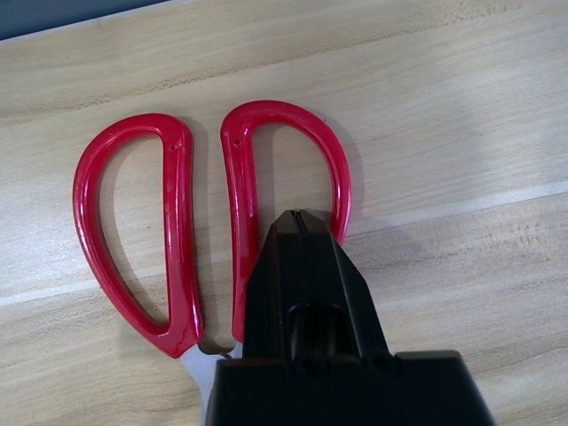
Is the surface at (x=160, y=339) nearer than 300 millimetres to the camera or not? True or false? True.
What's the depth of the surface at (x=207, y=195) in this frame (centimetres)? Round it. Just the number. 13
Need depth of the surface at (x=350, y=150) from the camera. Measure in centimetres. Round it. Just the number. 13
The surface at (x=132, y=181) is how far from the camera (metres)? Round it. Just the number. 0.13
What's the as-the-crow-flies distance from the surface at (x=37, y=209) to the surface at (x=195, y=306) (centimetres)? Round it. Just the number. 7
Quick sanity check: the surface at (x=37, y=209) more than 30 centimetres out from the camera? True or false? False.
